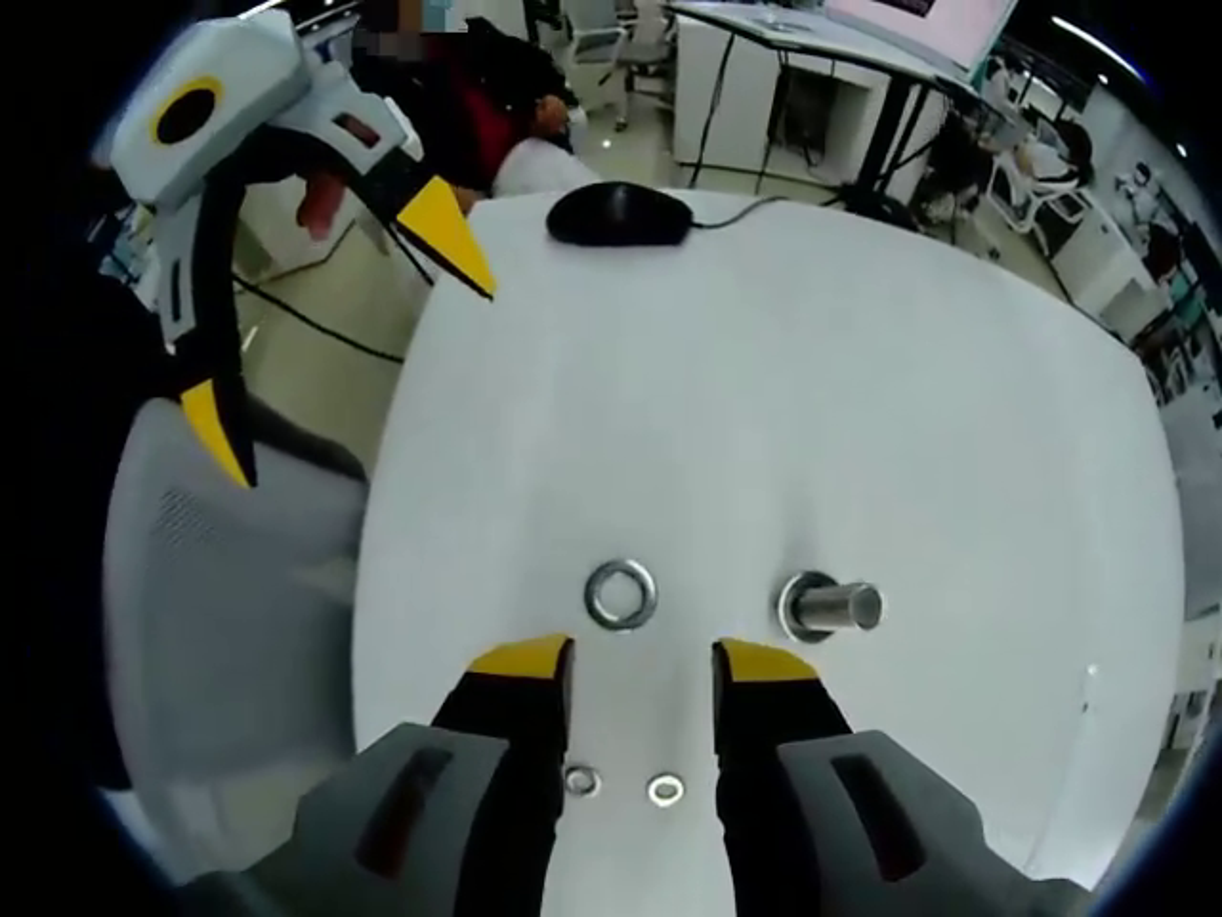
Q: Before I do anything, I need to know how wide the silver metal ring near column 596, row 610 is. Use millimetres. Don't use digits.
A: thirty-five millimetres
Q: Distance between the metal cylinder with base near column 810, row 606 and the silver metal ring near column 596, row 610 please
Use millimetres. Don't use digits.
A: one hundred one millimetres
